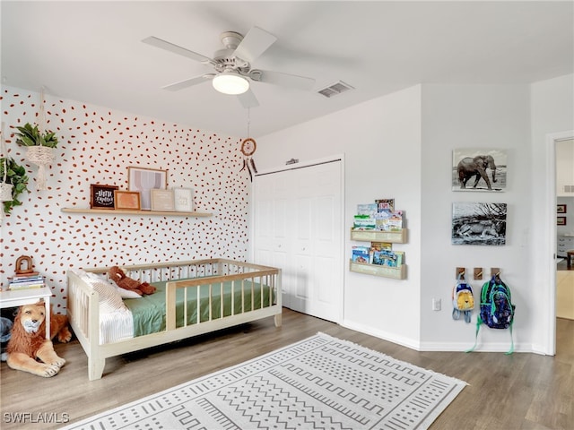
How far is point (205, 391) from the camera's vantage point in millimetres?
2195

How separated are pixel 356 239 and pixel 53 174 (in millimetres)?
3308

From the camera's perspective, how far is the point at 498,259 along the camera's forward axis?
9.59 ft

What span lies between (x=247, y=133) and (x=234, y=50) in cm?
259

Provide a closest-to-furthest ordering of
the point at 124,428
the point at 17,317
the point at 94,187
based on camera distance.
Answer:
1. the point at 124,428
2. the point at 17,317
3. the point at 94,187

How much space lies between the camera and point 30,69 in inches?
105

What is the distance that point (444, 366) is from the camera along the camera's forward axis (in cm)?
260

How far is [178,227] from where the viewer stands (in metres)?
4.13

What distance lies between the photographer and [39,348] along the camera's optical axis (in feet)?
8.53

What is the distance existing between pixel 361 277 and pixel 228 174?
2.49m

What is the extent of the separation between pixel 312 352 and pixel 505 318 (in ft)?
5.78

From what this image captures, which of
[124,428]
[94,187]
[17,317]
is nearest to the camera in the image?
[124,428]

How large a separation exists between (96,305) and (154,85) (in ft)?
6.69

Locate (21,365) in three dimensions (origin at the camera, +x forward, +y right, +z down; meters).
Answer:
(2.42, -2.07, 1.17)

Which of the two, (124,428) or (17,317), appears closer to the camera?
(124,428)

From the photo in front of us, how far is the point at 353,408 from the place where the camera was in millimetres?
2008

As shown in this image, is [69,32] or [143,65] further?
[143,65]

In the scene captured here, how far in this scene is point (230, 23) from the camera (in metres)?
2.03

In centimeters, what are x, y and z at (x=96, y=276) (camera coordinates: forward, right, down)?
(306, -189, 61)

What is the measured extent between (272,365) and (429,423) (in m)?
1.23

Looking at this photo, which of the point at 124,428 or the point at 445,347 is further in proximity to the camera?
the point at 445,347

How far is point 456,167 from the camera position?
2959mm

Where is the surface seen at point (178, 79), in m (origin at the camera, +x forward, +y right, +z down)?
(2.85, -1.00, -1.25)
